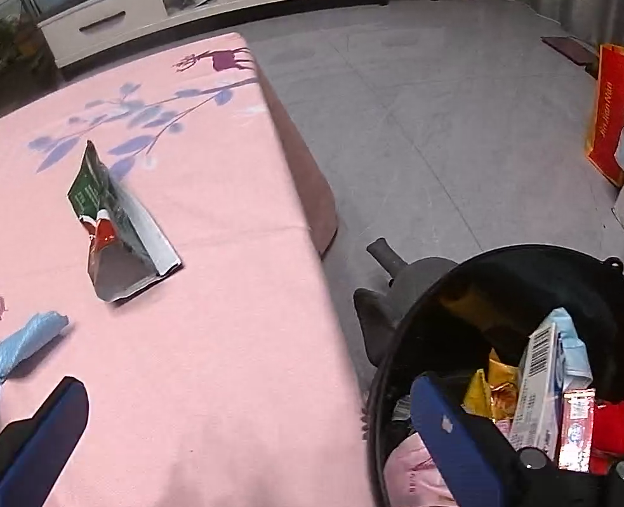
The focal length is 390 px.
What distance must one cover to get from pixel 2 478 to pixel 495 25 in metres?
2.083

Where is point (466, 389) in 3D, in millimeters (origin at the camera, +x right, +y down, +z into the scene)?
(124, 103, 276)

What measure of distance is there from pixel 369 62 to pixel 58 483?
1.394 m

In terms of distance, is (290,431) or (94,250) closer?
(290,431)

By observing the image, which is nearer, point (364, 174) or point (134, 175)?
point (134, 175)

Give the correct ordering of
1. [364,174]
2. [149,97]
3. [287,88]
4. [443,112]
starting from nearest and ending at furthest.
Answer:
[149,97] → [364,174] → [443,112] → [287,88]

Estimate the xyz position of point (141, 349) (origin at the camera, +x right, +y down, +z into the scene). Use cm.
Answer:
(-9.5, 5.4, 20.1)

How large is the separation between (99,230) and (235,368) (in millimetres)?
112

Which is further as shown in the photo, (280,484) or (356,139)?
(356,139)

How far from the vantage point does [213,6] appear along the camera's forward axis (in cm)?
149.1

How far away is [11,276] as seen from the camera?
242mm

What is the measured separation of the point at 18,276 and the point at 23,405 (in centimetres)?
11.4

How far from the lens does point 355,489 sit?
6.00 inches

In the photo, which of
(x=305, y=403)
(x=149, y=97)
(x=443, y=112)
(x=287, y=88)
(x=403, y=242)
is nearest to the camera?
(x=305, y=403)

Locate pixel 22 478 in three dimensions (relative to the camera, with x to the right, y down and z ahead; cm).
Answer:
(-5.9, 4.8, 5.5)

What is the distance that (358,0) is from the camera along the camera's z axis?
1645mm

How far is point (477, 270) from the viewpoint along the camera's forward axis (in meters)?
0.215

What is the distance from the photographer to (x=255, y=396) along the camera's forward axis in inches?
7.19

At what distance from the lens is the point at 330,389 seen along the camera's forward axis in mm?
183

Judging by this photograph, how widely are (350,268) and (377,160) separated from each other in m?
0.321

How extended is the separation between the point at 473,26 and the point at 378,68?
0.738m

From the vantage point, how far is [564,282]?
0.225 metres

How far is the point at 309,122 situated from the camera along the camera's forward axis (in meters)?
1.035
